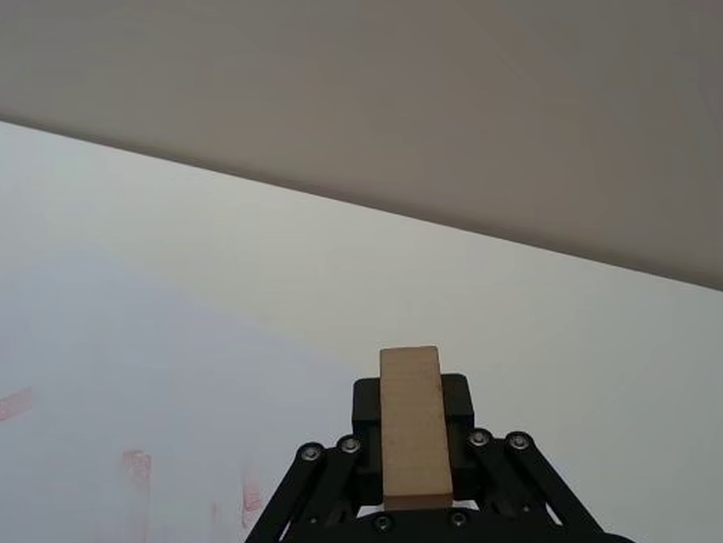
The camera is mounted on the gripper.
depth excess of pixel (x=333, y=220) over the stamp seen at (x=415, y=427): 23 cm
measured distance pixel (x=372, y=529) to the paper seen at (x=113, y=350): 23 cm
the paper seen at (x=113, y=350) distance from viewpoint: 30 cm
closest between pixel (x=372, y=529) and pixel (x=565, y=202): pixel (x=372, y=529)
